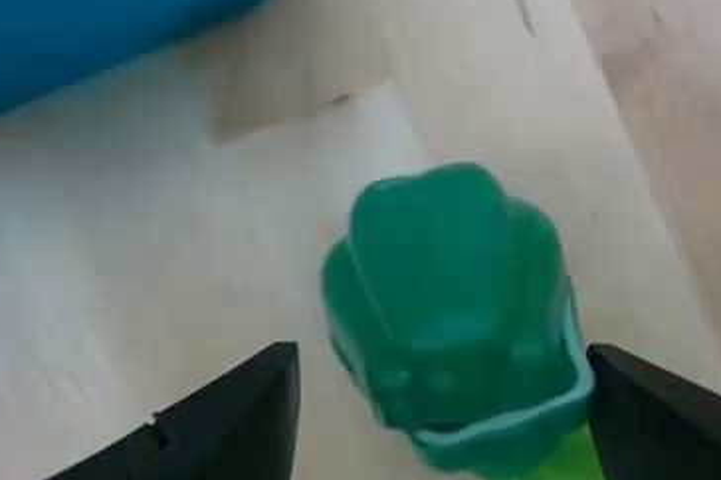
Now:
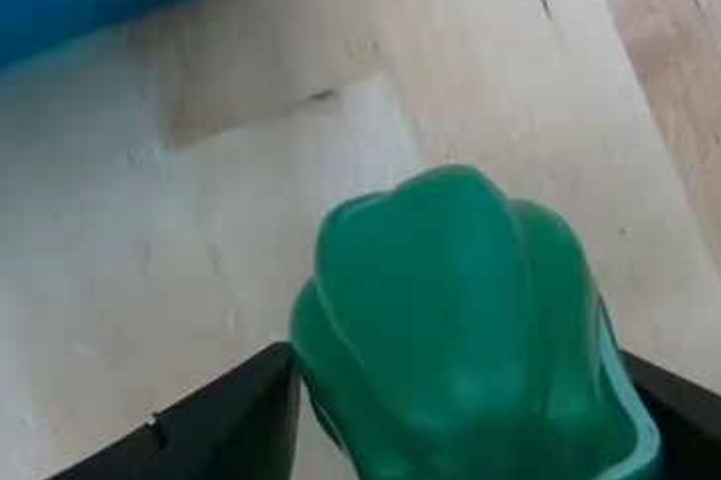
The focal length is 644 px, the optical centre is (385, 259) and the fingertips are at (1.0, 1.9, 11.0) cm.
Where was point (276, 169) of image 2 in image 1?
[303, 162]
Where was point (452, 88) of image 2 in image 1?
[449, 94]
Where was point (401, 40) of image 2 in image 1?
[406, 54]
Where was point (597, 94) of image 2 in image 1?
[572, 100]
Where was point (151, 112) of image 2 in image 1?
[202, 113]
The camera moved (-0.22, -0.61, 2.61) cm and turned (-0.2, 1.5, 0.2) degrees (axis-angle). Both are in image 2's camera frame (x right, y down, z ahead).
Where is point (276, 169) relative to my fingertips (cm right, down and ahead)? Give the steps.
Same point in image 1: (303, 162)
Lens distortion: small
Corrected for the turn = (303, 162) rotated by (0.2, -1.5, -0.2) degrees = (285, 160)
Disparity in x = 285 - 276 = 9 px, too small to triangulate
Estimated depth: about 12.7 cm
Right of the camera = (x - centre x) * depth / focal length = (276 - 385) * 12.7 / 644 = -2.1 cm
Down from the camera = (y - centre y) * depth / focal length = (169 - 259) * 12.7 / 644 = -1.8 cm
Offset = (right, down, depth) - fingertips = (-2.1, -1.8, 12.7) - (1.0, 1.9, 11.0) = (-3.1, -3.7, 1.7) cm
Is that point where the fingertips would close? no
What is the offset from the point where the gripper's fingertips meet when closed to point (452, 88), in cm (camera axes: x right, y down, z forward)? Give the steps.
Same point in image 1: (449, 94)
Lens distortion: small
Corrected for the turn = (449, 94) rotated by (0.2, -1.5, -0.2) degrees = (431, 92)
Disparity in x = 431 - 452 = -21 px
Pixels from centre = 431 - 385 = 46 px
Depth = (focal length * move right - pixels from centre * move ahead) / disparity = (644 * (-0.22) - 46 * 2.61) / (-21) = (-141.68 - 120.06) / (-21) = -261.74 / (-21) = 12.5 cm
Right of the camera = (x - centre x) * depth / focal length = (452 - 385) * 12.5 / 644 = 1.3 cm
Down from the camera = (y - centre y) * depth / focal length = (88 - 259) * 12.5 / 644 = -3.3 cm
Offset = (right, down, depth) - fingertips = (1.3, -3.3, 12.5) - (1.0, 1.9, 11.0) = (0.3, -5.2, 1.5) cm
Is that point where the fingertips would close? no
